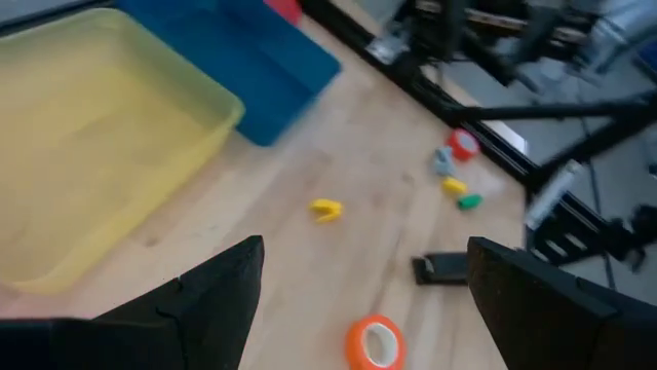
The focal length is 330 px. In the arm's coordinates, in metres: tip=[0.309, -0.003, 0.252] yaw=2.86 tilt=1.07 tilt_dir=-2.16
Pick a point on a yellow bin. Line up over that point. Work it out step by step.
Yellow bin: pixel (119, 118)
Spot straight below the gripper: (205, 363)
Error right in the image ≈ -0.147 m
Error up in the image ≈ 0.235 m
Image right, in the arm's axes = (cos(yaw), sin(yaw)) = (cos(2.86), sin(2.86)) = (-0.961, 0.278)
Image up, in the arm's axes = (-sin(yaw), cos(yaw)) = (-0.278, -0.961)
Move = error right × image right + error up × image up = -0.147 × (-0.961, 0.278) + 0.235 × (-0.278, -0.961) = (0.076, -0.267) m
New position = tip + move = (0.309, -0.003) + (0.076, -0.267) = (0.385, -0.270) m
Distance to move = √(0.076² + (-0.267)²) = 0.278 m
Lined up to begin with (within 0.02 m)? 0.278 ≥ 0.02, so no
